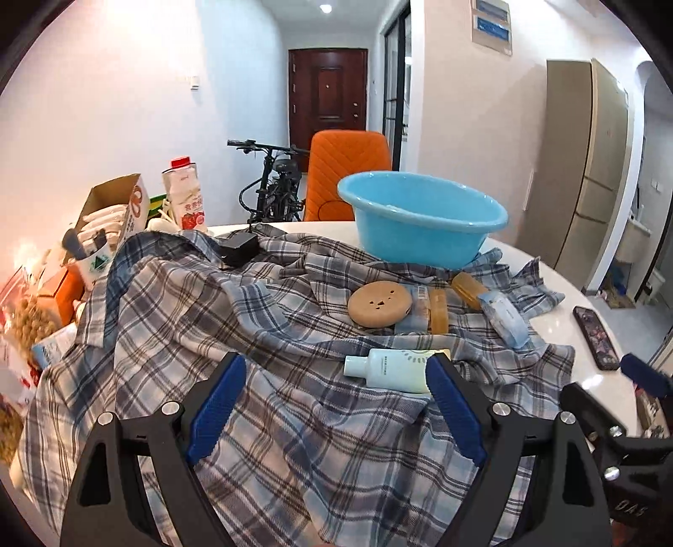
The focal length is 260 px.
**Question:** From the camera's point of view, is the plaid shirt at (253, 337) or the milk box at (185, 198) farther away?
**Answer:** The milk box

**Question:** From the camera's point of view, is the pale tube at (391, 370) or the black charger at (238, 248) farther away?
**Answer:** The black charger

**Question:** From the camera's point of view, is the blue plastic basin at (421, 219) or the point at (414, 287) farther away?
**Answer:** The point at (414, 287)

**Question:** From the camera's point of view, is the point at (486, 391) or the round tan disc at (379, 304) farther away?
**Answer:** The round tan disc at (379, 304)

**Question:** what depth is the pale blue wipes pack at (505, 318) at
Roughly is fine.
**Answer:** Roughly 29 cm

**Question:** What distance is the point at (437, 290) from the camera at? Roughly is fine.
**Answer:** Roughly 30 cm

